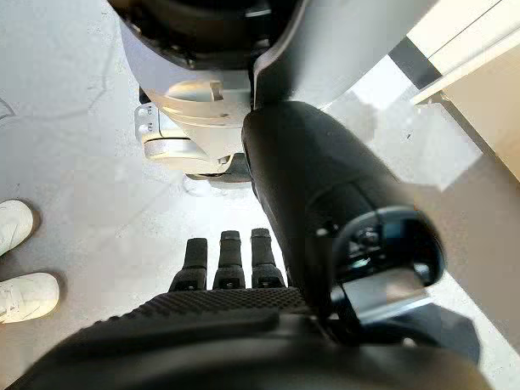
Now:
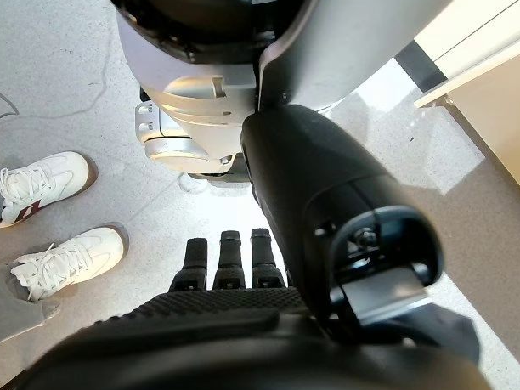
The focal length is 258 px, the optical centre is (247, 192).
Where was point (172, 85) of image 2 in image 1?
moved
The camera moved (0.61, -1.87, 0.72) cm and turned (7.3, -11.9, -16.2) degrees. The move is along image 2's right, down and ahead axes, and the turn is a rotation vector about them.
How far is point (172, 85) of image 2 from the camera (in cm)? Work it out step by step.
In image 1: it moved, so can't triangulate
Estimated depth: about 15.3 cm
